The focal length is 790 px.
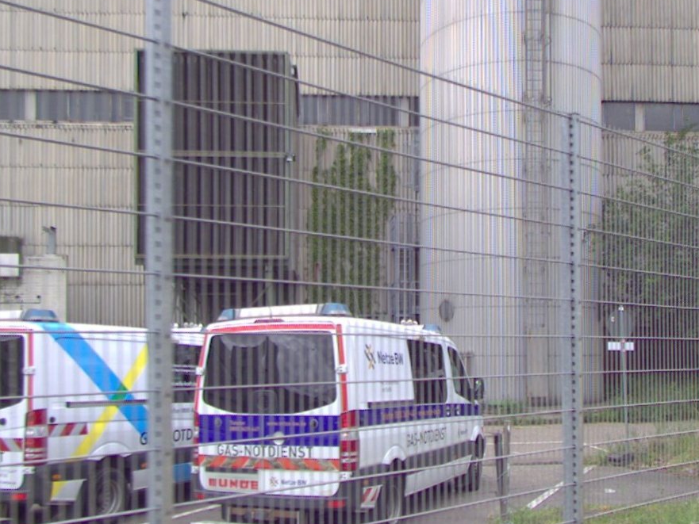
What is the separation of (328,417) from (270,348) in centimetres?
487

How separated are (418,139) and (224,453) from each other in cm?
543

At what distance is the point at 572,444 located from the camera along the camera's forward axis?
17141mm

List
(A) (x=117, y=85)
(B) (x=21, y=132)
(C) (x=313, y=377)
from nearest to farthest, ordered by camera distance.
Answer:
(B) (x=21, y=132), (A) (x=117, y=85), (C) (x=313, y=377)

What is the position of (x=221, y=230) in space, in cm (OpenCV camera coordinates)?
(-386, -89, 2417)

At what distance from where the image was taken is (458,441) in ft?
35.2

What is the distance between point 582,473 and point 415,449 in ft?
17.5

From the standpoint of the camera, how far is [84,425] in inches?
349

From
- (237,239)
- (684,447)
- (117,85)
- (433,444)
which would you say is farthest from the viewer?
(237,239)

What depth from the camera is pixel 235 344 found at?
297 cm

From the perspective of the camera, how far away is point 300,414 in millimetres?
7886

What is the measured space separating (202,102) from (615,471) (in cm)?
1242

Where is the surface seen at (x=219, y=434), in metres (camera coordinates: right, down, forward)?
(-1.39, 1.78, 8.30)

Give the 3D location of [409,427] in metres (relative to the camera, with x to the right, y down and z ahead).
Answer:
(0.69, 1.84, 8.96)

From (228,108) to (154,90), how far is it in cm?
30

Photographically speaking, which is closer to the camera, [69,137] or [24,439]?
[69,137]

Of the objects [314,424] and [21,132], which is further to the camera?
[314,424]

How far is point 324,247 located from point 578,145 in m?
27.5

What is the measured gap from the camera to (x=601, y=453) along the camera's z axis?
15109 millimetres

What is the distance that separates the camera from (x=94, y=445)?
29.3 ft

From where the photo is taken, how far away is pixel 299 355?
3.09m

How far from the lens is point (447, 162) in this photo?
12.5 ft

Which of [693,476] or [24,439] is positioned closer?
[24,439]
